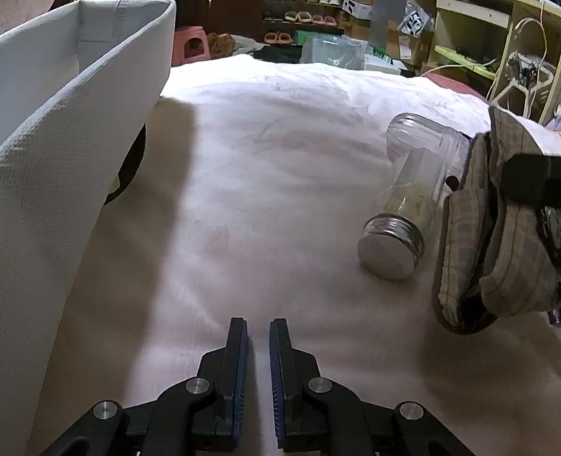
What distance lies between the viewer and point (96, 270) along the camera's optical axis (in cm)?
11.9

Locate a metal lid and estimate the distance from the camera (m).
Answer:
(399, 221), 0.123 m

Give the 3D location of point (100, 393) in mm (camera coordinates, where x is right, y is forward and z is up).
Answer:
(-65, 82, -60)

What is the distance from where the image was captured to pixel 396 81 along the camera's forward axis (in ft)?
1.301

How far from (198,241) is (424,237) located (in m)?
0.104

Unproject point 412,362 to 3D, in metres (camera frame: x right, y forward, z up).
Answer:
(0.054, 0.102, -0.052)

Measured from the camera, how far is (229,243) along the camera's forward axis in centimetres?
13.7

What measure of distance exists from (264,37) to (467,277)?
86.95 inches

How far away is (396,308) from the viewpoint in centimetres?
12.0

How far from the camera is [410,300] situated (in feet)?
0.404

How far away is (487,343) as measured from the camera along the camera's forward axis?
10.8cm

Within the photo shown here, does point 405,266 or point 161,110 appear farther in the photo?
point 161,110

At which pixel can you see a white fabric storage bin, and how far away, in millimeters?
[10, 193], 52 millimeters

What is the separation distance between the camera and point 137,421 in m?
0.056

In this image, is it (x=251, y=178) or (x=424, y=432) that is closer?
(x=424, y=432)

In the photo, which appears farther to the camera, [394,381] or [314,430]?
[394,381]

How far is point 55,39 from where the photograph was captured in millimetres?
160

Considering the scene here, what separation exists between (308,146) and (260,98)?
0.280 ft

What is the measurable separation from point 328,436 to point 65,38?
1.040 ft
